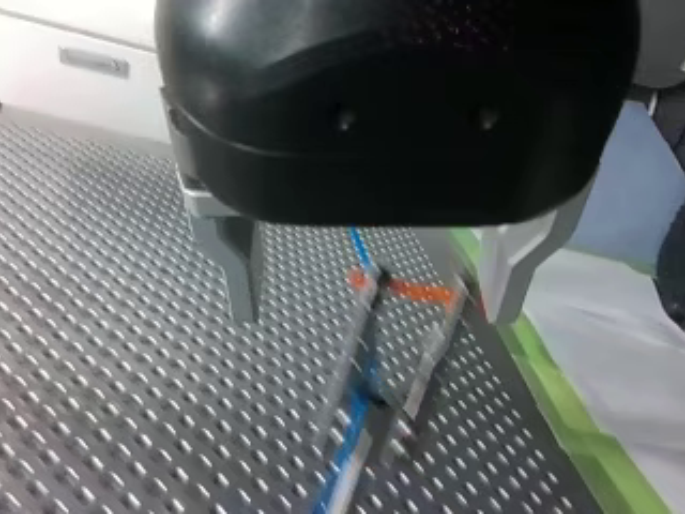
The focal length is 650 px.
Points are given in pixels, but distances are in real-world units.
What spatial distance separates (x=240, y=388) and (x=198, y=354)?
39 mm

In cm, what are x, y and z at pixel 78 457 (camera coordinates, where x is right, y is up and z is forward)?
(-12.6, -9.5, 30.5)

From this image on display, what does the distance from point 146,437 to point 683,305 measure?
2.376 ft

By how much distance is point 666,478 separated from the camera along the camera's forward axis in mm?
431

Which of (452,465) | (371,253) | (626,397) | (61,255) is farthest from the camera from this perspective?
(371,253)

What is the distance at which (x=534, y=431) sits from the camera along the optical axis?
1.436 feet

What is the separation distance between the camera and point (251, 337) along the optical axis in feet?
1.459

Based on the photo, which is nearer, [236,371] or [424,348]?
[236,371]

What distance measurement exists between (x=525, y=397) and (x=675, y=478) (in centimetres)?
10.6

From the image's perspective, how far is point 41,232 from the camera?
0.497m

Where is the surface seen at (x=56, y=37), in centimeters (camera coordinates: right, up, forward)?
(-49.6, 38.1, 113.3)

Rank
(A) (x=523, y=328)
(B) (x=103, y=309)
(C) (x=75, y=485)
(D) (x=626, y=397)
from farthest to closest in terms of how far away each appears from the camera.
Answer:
(A) (x=523, y=328) → (D) (x=626, y=397) → (B) (x=103, y=309) → (C) (x=75, y=485)

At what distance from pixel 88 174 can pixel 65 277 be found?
212mm

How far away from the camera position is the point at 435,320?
549mm

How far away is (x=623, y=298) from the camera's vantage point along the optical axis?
2.566 ft

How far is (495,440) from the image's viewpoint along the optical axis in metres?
0.417

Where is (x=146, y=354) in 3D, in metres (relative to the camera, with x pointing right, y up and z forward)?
(-0.120, -0.060, 0.393)

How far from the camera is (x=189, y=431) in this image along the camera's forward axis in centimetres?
34.3

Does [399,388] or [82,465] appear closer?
[82,465]

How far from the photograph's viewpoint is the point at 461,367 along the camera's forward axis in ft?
1.609

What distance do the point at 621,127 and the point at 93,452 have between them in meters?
1.145

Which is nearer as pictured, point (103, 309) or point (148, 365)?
point (148, 365)

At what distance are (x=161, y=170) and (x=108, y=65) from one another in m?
0.571
